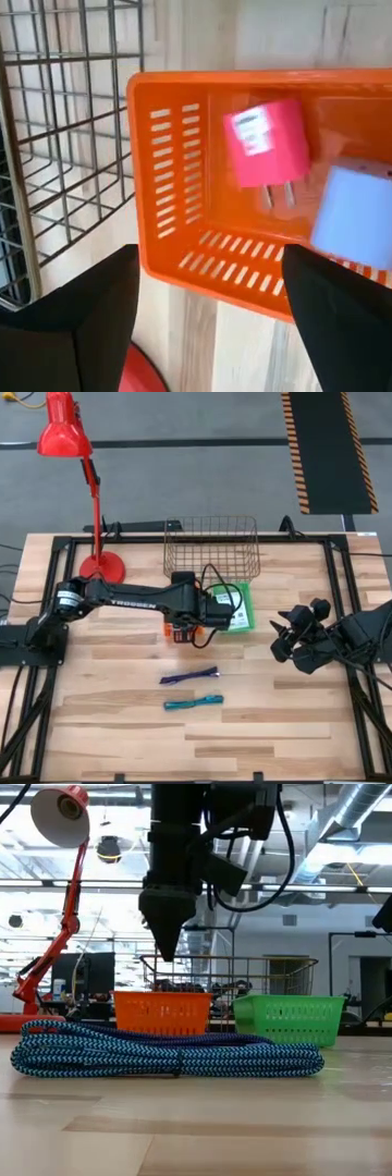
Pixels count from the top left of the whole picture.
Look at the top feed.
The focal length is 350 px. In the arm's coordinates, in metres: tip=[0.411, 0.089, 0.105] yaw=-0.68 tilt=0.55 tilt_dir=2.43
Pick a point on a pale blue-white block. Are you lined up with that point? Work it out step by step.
Pale blue-white block: at (370, 212)
Where the gripper would land: (302, 179)
Gap right in the picture: about 0.038 m
Gap up in the picture: about -0.004 m
Picture right, in the arm's axes = (cos(yaw), sin(yaw)) = (cos(-0.68), sin(-0.68)) = (0.778, -0.629)
Picture up, in the arm's axes = (-sin(yaw), cos(yaw)) = (0.629, 0.778)
Move = gap right * picture right + gap up * picture up = 0.038 * (0.778, -0.629) + (-0.004) * (0.629, 0.778) = (0.027, -0.027) m
Target = tip + move = (0.411, 0.089) + (0.027, -0.027) = (0.438, 0.062) m
Distance to move = sqrt(0.027^2 + (-0.027)^2) = 0.038 m
Lined up (within 0.02 m)? 0.038 >= 0.02, so no
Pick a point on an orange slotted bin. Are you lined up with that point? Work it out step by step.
Orange slotted bin: at (179, 164)
Where the gripper would land: (302, 179)
Gap right in the picture: about -0.066 m
Gap up in the picture: about 0.005 m
Picture right, in the arm's axes = (cos(yaw), sin(yaw)) = (cos(-0.68), sin(-0.68)) = (0.778, -0.629)
Picture up, in the arm's axes = (-sin(yaw), cos(yaw)) = (0.629, 0.778)
Move = gap right * picture right + gap up * picture up = -0.066 * (0.778, -0.629) + 0.005 * (0.629, 0.778) = (-0.048, 0.045) m
Target = tip + move = (0.411, 0.089) + (-0.048, 0.045) = (0.363, 0.134) m
Distance to move = sqrt((-0.048)^2 + 0.045^2) = 0.066 m
Lined up (within 0.02 m)? 0.066 >= 0.02, so no
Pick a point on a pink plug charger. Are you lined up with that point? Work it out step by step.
Pink plug charger: at (267, 147)
Where the gripper would land: (302, 179)
Gap right in the picture: about -0.010 m
Gap up in the picture: about 0.022 m
Picture right, in the arm's axes = (cos(yaw), sin(yaw)) = (cos(-0.68), sin(-0.68)) = (0.778, -0.629)
Picture up, in the arm's axes = (-sin(yaw), cos(yaw)) = (0.629, 0.778)
Move = gap right * picture right + gap up * picture up = -0.010 * (0.778, -0.629) + 0.022 * (0.629, 0.778) = (0.006, 0.023) m
Target = tip + move = (0.411, 0.089) + (0.006, 0.023) = (0.417, 0.112) m
Distance to move = sqrt(0.006^2 + 0.023^2) = 0.024 m
Lined up (within 0.02 m)? 0.024 >= 0.02, so no
